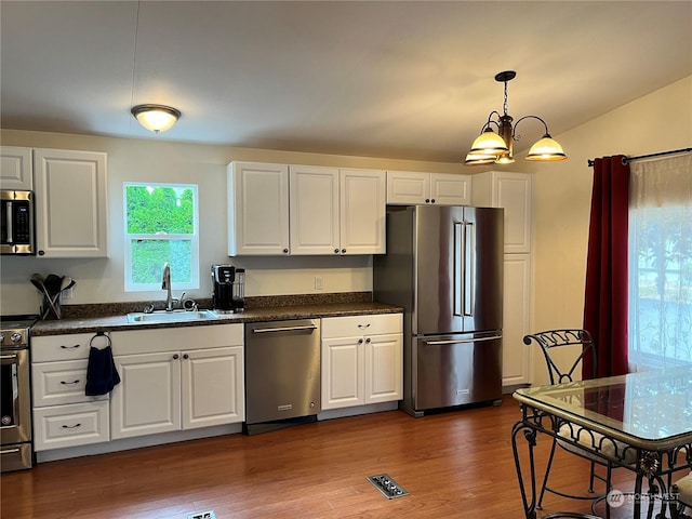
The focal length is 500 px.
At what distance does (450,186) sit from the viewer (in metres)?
4.54

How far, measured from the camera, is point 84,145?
364cm

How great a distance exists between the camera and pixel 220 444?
347 centimetres

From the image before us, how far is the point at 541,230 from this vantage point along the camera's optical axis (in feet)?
14.9

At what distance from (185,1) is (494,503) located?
2919 millimetres

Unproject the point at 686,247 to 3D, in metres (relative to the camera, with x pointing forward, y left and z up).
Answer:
(3.32, -2.26, 0.08)

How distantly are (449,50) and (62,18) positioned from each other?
1.94 metres

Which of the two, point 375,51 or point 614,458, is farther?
point 375,51

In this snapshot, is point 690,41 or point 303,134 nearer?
point 690,41

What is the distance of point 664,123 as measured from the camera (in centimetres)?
350

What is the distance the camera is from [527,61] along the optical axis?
3008 mm

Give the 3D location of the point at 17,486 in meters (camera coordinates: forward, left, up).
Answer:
(2.87, 1.89, -1.30)

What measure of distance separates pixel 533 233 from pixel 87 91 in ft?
12.2

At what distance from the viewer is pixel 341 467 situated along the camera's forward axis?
3125mm

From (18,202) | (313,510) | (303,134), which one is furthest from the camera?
(303,134)

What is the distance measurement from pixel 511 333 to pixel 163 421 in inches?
118

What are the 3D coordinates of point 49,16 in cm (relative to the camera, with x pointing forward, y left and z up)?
(225, 134, 109)

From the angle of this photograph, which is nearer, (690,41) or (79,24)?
(79,24)

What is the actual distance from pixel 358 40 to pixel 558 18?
1.05m

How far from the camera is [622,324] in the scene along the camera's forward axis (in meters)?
3.65

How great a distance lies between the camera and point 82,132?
11.8ft

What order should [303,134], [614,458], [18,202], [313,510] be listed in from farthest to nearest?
[303,134]
[18,202]
[313,510]
[614,458]

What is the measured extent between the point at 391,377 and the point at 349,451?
0.87 metres
